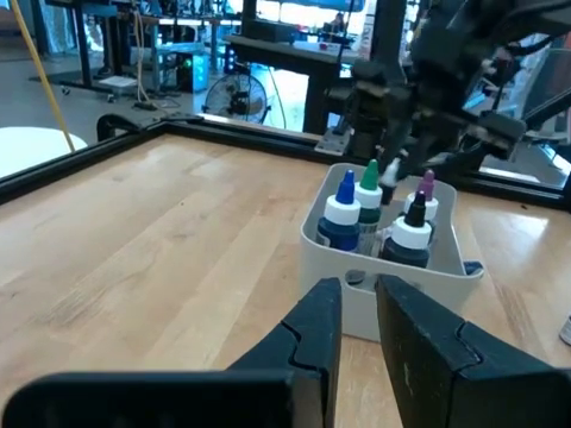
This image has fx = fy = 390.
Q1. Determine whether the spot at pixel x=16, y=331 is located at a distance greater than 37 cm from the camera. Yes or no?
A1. No

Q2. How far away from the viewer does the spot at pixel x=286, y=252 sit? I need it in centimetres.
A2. Roughly 40.8 cm from the viewpoint.

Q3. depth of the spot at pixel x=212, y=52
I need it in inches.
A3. Roughly 168.2 in from the viewpoint.

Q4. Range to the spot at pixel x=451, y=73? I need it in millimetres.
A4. I'd estimate 320 mm.

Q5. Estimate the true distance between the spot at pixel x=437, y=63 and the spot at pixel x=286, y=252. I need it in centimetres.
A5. Best guess: 23.1 cm.

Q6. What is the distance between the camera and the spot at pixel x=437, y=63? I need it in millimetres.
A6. The depth is 321 mm.

